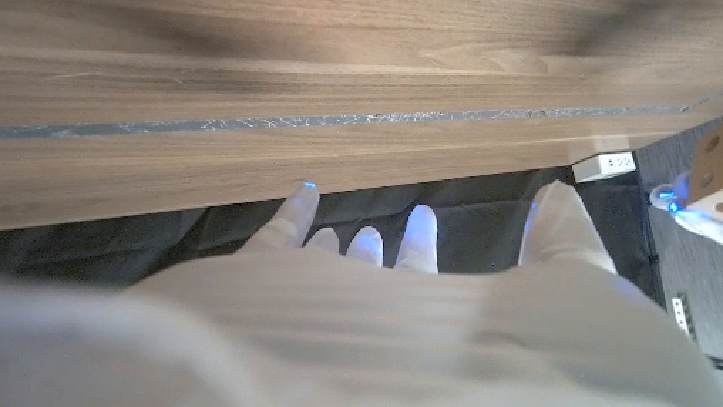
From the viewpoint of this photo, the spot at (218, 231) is 20.7 in away.
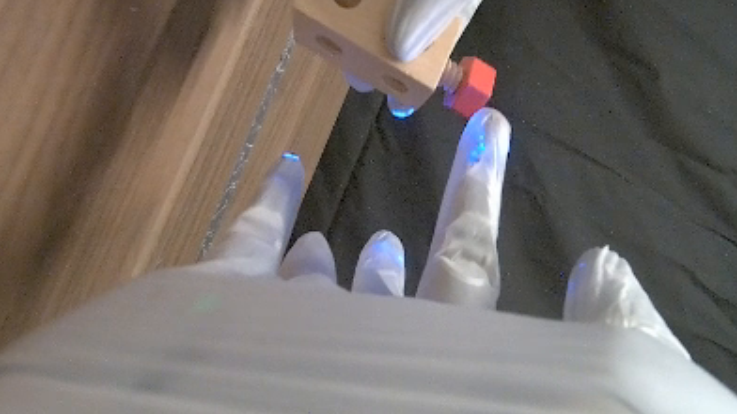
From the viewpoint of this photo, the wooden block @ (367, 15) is 6.4 in away.
